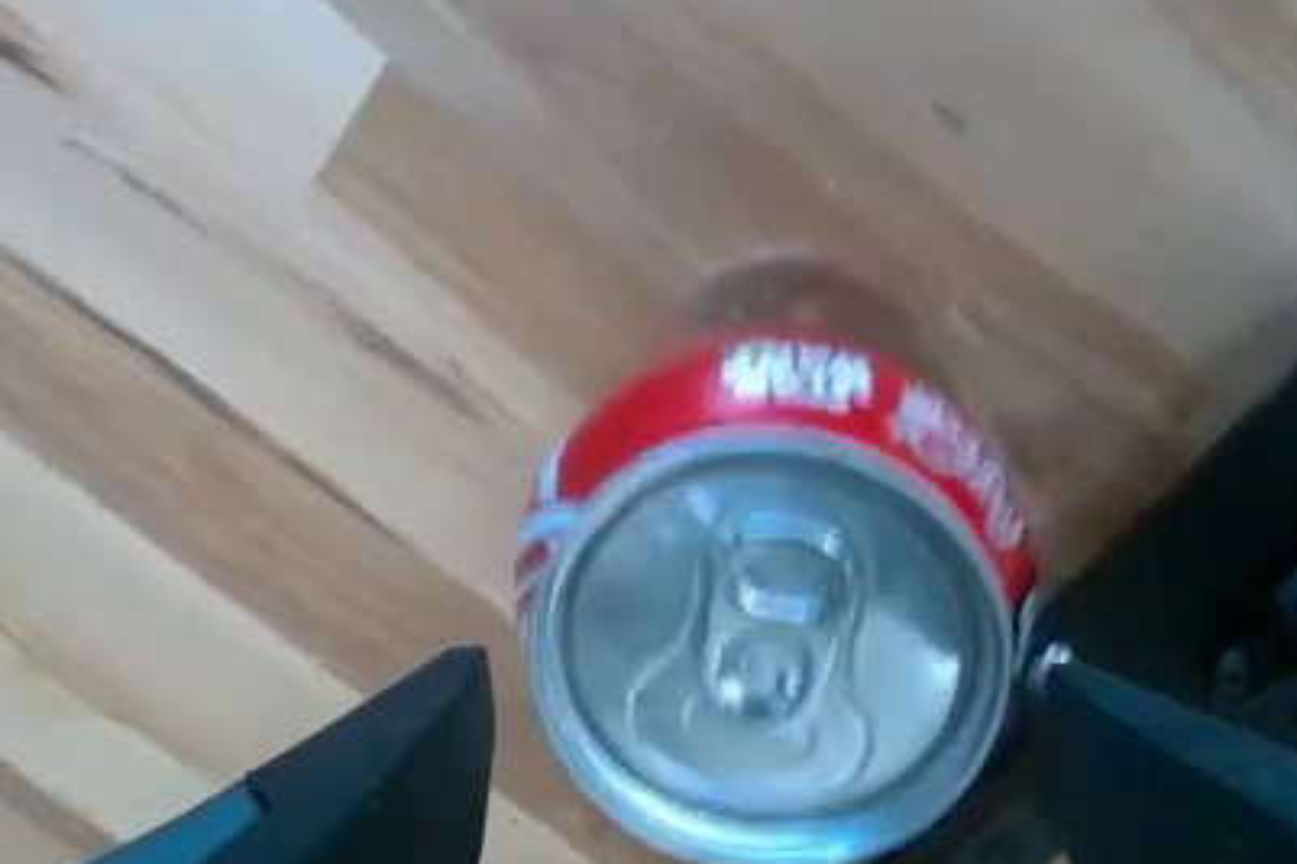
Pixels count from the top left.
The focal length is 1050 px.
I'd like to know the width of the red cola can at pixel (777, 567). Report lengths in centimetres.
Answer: about 5.8 centimetres
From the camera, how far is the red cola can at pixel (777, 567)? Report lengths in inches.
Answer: about 4.5 inches
